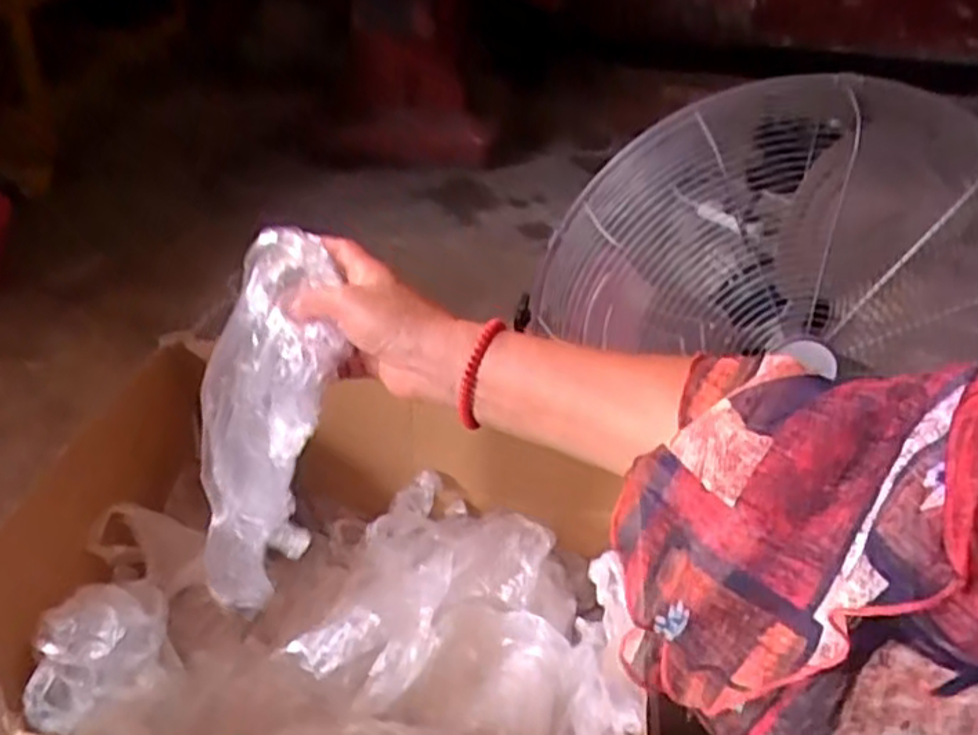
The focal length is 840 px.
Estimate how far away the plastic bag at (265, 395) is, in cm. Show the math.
Opposite edges: (304, 232), (225, 606)
Real size ≈ 26.2 cm
Apparent size = √((304 - 225)² + (606 - 232)²) = 382 px
Distance from the camera = focal length × real size / apparent size = 840 × 26.2 / 382 = 57.6 cm
